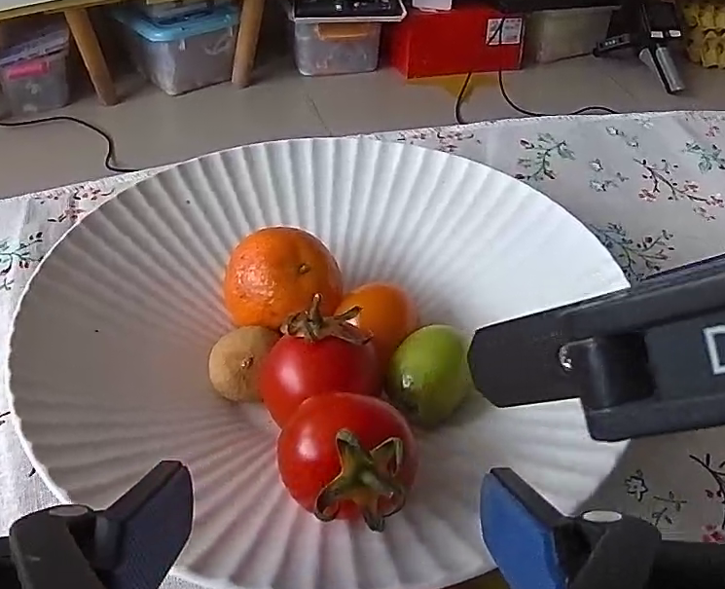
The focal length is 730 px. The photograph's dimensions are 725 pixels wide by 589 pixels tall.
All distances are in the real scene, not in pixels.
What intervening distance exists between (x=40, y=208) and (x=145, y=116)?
2.704 feet

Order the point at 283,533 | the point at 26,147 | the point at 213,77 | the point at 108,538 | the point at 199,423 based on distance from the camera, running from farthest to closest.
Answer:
the point at 213,77 > the point at 26,147 > the point at 199,423 > the point at 283,533 > the point at 108,538

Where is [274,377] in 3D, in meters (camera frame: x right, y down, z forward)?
(-0.026, 0.025, 0.215)

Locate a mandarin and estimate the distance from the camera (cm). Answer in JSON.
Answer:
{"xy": [281, 276], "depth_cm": 24.5}

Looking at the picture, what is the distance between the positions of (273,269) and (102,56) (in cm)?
99.7

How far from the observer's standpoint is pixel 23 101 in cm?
108.5

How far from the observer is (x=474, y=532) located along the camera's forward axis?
6.98 inches

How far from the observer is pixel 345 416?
0.587 ft

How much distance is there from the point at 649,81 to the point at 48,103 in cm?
110.1

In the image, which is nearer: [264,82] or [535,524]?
[535,524]

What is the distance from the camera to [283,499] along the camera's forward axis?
0.652ft

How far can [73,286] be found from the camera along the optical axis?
0.244 metres

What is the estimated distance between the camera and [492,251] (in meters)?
0.280

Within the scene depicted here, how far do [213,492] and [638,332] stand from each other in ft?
0.446

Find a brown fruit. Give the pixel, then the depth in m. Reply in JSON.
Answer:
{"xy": [242, 363], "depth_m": 0.232}

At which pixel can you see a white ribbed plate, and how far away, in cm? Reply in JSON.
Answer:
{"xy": [126, 329], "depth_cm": 24.6}

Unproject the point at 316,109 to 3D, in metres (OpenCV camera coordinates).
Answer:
(-0.072, -0.296, 1.136)

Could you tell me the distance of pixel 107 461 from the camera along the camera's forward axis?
7.60 inches

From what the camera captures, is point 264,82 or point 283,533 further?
point 264,82

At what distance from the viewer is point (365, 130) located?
109.2 cm
